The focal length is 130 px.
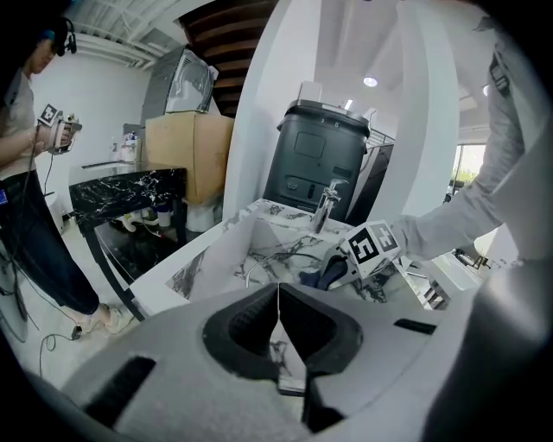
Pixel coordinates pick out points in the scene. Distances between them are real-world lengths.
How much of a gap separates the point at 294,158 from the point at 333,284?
0.662m

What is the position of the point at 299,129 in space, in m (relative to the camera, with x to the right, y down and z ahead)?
(0.130, -0.512, 0.639)

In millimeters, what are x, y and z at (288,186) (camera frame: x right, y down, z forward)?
(71, -199, 763)

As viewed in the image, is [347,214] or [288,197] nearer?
[288,197]

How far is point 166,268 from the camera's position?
0.124 meters

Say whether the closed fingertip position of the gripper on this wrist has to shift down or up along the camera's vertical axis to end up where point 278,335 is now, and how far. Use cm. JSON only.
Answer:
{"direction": "down", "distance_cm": 18.6}

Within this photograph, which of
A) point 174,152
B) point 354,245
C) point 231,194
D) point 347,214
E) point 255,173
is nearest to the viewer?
point 354,245

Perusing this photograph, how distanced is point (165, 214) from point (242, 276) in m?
1.070

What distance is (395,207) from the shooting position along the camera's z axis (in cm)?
42.8

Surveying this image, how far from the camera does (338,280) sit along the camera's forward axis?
0.902 feet

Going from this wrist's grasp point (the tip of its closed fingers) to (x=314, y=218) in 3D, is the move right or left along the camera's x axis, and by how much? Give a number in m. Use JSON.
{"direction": "right", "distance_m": 0.117}

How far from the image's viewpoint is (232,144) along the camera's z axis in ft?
2.175

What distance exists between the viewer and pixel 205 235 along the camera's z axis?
20.8 cm

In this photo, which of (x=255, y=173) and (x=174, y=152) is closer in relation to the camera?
(x=174, y=152)

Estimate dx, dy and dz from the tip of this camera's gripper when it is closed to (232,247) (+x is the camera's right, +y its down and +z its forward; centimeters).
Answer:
(-10.7, 0.9, 17.7)

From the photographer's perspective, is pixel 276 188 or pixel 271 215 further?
pixel 276 188

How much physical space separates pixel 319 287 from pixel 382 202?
0.534 metres

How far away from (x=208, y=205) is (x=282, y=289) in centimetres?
110.1

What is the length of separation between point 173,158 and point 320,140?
79.9 cm

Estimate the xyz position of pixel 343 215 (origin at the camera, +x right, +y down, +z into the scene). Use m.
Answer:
(0.428, -0.031, 0.779)

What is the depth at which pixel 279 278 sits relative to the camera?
14.77 inches

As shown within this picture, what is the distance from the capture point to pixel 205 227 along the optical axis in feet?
3.430

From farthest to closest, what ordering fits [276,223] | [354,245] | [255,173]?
[255,173] > [276,223] > [354,245]

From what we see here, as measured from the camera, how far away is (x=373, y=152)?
2.760ft

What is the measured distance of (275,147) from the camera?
1101 millimetres

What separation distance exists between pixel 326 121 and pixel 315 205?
49.1cm

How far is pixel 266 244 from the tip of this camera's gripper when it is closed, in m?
0.331
